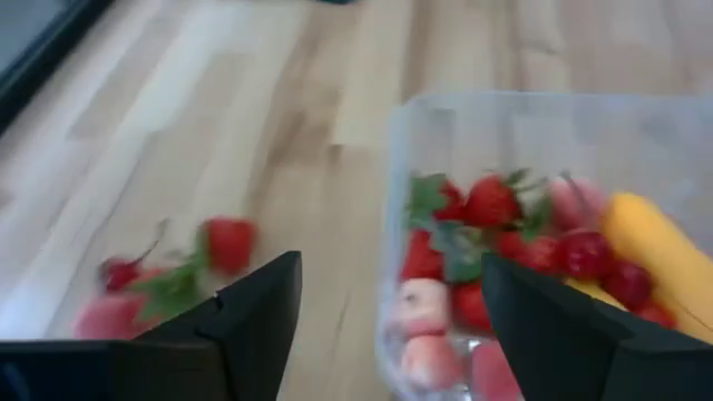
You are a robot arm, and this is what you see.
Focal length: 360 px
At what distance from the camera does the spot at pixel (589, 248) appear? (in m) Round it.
Roughly 0.17 m from the viewpoint.

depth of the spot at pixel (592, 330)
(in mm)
Close to 62 mm.

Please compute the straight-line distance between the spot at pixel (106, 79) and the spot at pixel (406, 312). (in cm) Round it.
Straight line: 33 cm.

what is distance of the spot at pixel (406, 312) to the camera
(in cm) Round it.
18 cm or so.

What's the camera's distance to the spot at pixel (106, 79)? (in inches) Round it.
It's roughly 13 in from the lens.

